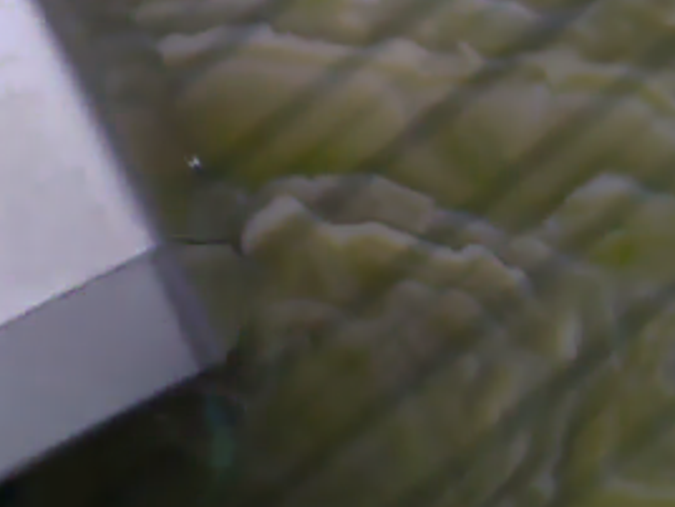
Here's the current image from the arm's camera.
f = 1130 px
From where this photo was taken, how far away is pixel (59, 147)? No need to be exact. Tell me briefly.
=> Depth: 207 mm.
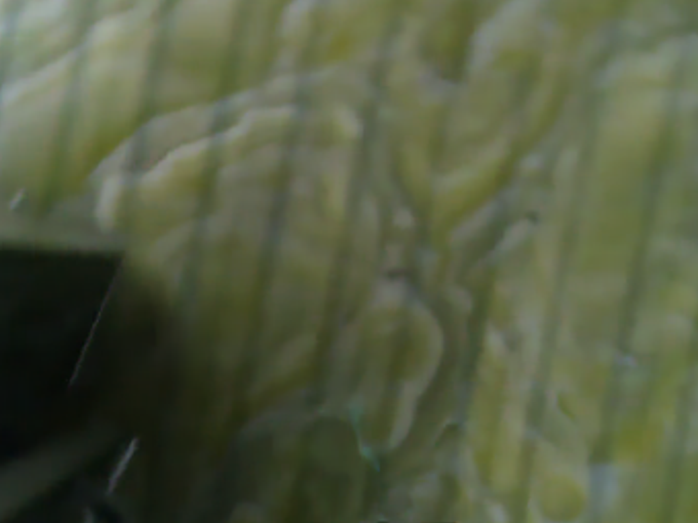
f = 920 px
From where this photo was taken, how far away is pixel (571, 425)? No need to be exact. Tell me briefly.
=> Depth: 500 mm.
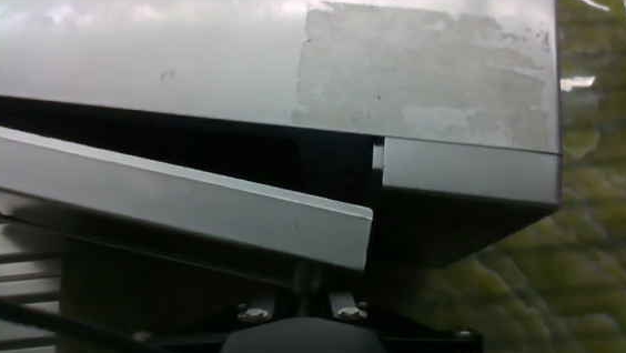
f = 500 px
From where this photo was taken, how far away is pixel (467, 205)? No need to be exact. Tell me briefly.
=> Depth: 231 mm.
